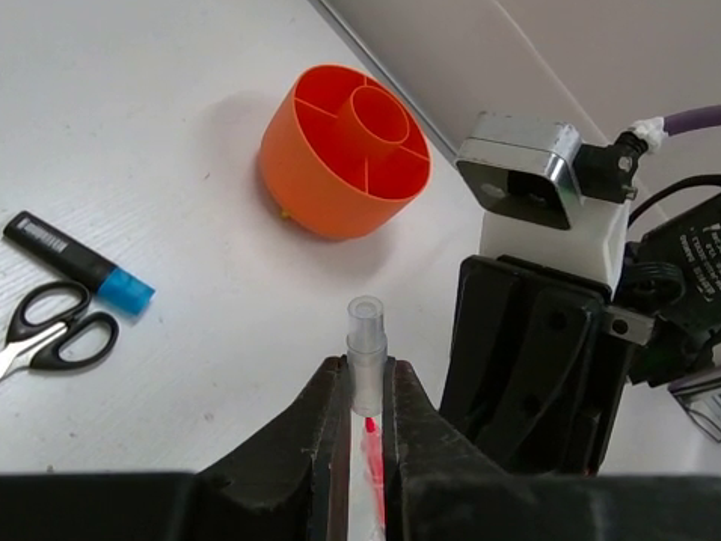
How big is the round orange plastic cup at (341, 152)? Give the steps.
Actual size ~ 14.6 cm
Edges: (283, 211), (397, 98)
Size in the image = sqrt((397 - 283)**2 + (211 - 98)**2) = 161 px
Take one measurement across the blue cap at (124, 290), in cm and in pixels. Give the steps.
Actual size ~ 3.3 cm
Edges: (106, 280), (147, 305)
Size in the image = sqrt((147 - 106)**2 + (305 - 280)**2) = 48 px
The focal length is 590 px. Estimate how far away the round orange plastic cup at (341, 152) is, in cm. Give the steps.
Depth = focal length * actual size / size in the image = 590 * 14.6 / 161 = 53.5 cm
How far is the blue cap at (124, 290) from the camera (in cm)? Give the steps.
Depth = focal length * actual size / size in the image = 590 * 3.3 / 48 = 40.6 cm
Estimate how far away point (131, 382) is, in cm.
41.7
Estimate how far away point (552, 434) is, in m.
0.238
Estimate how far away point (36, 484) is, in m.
0.034
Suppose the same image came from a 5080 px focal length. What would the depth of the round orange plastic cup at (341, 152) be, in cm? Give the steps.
Depth = focal length * actual size / size in the image = 5080 * 14.6 / 161 = 460.7 cm
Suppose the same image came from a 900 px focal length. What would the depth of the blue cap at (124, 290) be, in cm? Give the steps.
Depth = focal length * actual size / size in the image = 900 * 3.3 / 48 = 61.9 cm
